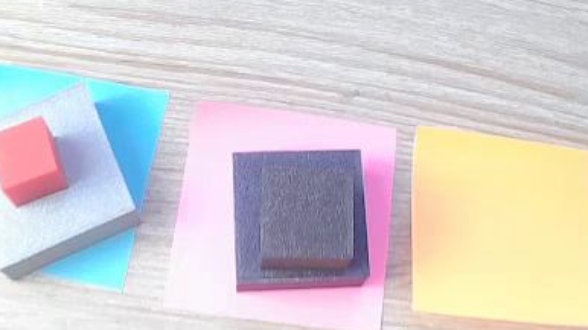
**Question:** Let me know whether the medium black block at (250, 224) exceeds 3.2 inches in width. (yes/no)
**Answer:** No

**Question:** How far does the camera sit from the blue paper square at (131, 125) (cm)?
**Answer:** Approx. 36.1 centimetres

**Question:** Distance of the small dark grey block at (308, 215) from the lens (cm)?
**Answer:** Approx. 31.2 centimetres

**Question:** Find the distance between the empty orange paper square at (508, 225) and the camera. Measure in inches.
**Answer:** Approx. 13.5 inches

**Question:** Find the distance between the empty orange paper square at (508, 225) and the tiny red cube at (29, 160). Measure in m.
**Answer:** Approx. 0.239 metres

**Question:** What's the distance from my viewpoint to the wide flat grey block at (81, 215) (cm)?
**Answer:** Approx. 31.7 centimetres

